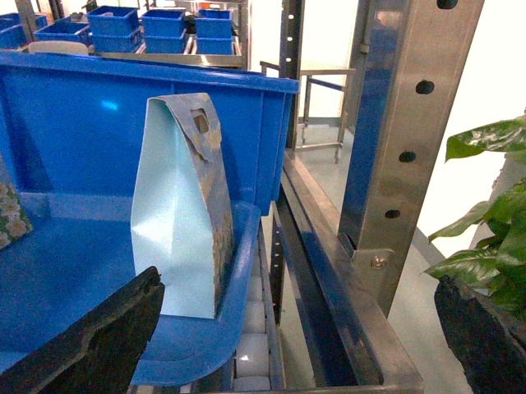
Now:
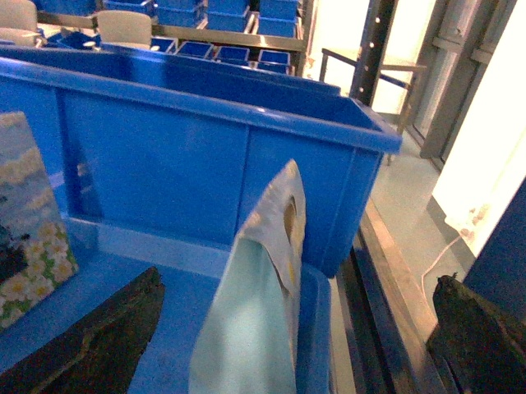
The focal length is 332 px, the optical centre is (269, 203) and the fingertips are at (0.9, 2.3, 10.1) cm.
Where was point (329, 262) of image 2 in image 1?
[260, 197]
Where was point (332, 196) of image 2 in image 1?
[252, 137]
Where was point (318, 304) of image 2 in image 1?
[249, 222]
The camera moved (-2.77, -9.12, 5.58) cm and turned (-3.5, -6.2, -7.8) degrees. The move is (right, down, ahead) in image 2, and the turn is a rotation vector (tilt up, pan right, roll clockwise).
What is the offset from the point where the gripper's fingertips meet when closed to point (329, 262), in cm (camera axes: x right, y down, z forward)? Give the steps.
In image 1: (260, 197)
Lens distortion: small
With the camera's turn undone = (260, 197) rotated by (3.5, 6.2, 7.8) degrees = (298, 178)
Disparity in y = 178 - 262 = -84 px
Pixels from centre = 178 - 203 = -25 px
Depth = (focal length * move down - pixels from centre * move ahead) / disparity = (332 * (-9.12) - (-25) * 5.58) / (-84) = (-3027.84 - (-139.5)) / (-84) = -2888.34 / (-84) = 34.4 cm
Right of the camera = (x - centre x) * depth / focal length = (329 - 269) * 34.4 / 332 = 6.2 cm
Down from the camera = (y - centre y) * depth / focal length = (262 - 203) * 34.4 / 332 = 6.1 cm
From the fingertips = (right, down, depth) - fingertips = (6.2, 6.1, 34.4) - (0.9, 2.3, 10.1) = (5.3, 3.8, 24.3) cm
If I closed now, would that point be between the fingertips? no
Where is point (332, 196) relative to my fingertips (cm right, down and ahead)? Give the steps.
In image 1: (252, 137)
Lens distortion: small
With the camera's turn undone = (252, 137) rotated by (3.5, 6.2, 7.8) degrees = (299, 116)
Disparity in y = 116 - 196 = -80 px
Pixels from centre = 116 - 203 = -87 px
Depth = (focal length * move down - pixels from centre * move ahead) / disparity = (332 * (-9.12) - (-87) * 5.58) / (-80) = (-3027.84 - (-485.46)) / (-80) = -2542.38 / (-80) = 31.8 cm
Right of the camera = (x - centre x) * depth / focal length = (332 - 269) * 31.8 / 332 = 6.0 cm
Down from the camera = (y - centre y) * depth / focal length = (196 - 203) * 31.8 / 332 = -0.7 cm
From the fingertips = (right, down, depth) - fingertips = (6.0, -0.7, 31.8) - (0.9, 2.3, 10.1) = (5.1, -3.0, 21.7) cm
If I closed now, would that point be between the fingertips? no
